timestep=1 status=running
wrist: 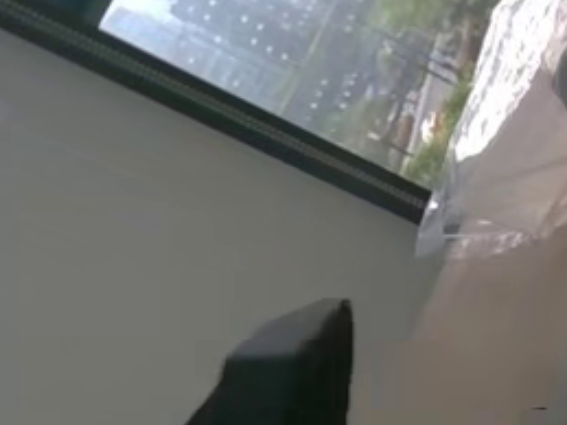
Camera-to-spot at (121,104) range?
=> about 67.4 centimeters
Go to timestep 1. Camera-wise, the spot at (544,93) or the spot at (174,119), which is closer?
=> the spot at (544,93)
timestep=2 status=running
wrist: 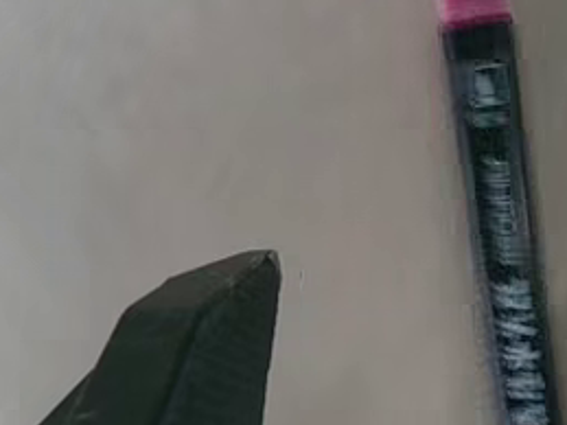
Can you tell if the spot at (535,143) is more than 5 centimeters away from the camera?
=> yes
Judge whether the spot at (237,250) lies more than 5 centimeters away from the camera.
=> yes
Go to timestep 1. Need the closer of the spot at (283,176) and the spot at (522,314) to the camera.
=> the spot at (522,314)
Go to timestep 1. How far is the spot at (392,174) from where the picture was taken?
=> about 74.8 centimeters
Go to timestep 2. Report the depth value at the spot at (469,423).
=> about 11.0 centimeters
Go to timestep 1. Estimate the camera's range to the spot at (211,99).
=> about 71.1 centimeters
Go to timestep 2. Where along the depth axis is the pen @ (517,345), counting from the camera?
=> about 10.5 centimeters
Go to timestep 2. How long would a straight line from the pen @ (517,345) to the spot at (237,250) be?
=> about 3.9 centimeters
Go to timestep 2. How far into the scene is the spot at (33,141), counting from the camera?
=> about 12.5 centimeters
